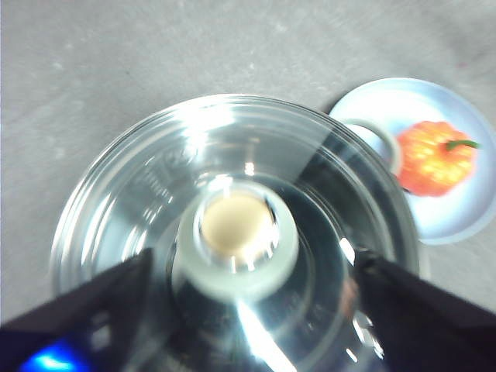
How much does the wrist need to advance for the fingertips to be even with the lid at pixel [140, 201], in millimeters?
153 mm ahead.

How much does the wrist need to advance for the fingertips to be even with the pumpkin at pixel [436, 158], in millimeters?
221 mm ahead.

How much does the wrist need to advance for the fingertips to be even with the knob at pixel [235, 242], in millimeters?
44 mm ahead.

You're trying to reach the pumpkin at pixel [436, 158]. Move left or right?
Should be right.

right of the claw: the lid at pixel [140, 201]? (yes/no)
no

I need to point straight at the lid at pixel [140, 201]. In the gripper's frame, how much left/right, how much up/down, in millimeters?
It's 93 mm left and 42 mm down.

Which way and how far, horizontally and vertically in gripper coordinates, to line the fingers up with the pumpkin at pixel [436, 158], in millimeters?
Move 180 mm right and 24 mm down.

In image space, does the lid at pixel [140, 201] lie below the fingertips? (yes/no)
No.

